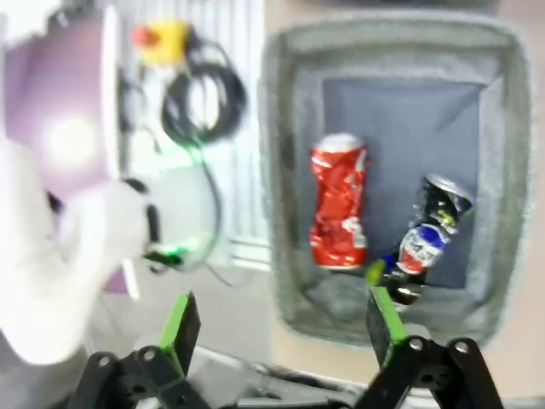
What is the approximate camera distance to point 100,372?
0.078 meters

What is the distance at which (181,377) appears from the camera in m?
0.080

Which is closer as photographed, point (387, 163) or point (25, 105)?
point (387, 163)

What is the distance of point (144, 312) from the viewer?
5.627ft

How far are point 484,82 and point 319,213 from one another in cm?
20.3

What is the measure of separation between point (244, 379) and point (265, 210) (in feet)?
4.912

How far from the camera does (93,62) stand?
497mm

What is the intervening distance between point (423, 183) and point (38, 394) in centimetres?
295.5

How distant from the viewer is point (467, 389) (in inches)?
2.65

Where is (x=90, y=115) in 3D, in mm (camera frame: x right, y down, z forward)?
(-365, -190, 528)

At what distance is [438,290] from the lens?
28.6cm

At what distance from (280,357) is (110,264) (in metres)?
0.260

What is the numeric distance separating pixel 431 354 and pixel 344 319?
0.752ft

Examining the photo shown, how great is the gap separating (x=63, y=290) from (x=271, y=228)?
250 millimetres

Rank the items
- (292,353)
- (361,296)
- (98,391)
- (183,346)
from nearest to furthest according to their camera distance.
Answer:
(98,391) → (183,346) → (361,296) → (292,353)

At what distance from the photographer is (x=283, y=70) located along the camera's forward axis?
0.260m

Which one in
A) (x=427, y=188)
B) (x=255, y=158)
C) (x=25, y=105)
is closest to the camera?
(x=427, y=188)

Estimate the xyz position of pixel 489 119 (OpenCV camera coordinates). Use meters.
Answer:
(0.201, -0.084, 0.231)

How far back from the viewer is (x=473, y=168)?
252 mm

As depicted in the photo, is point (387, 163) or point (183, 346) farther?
point (387, 163)

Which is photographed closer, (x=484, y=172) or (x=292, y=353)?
(x=484, y=172)

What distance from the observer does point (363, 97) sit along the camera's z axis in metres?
0.281

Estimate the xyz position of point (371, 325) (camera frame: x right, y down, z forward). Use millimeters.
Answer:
(42, 49, 123)
